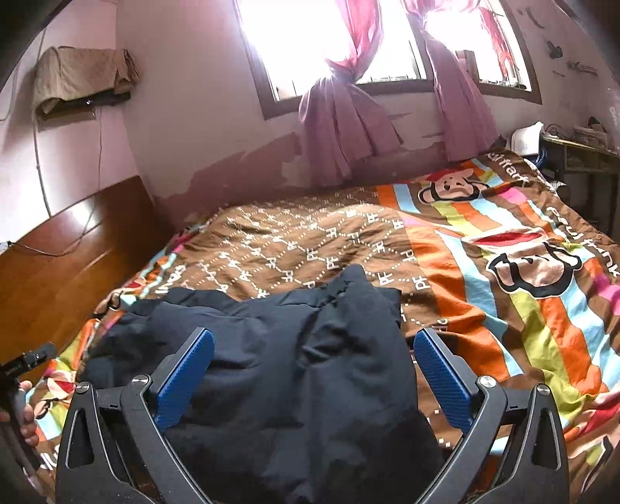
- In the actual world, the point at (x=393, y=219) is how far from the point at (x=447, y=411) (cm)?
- ~48.7 cm
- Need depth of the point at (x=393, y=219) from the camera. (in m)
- ~0.512 m
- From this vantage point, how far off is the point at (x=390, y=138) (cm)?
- ~96.5 cm
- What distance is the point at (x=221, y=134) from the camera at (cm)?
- ~105.7 cm
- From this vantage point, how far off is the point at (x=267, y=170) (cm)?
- ~114.6 cm
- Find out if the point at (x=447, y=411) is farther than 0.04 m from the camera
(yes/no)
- yes
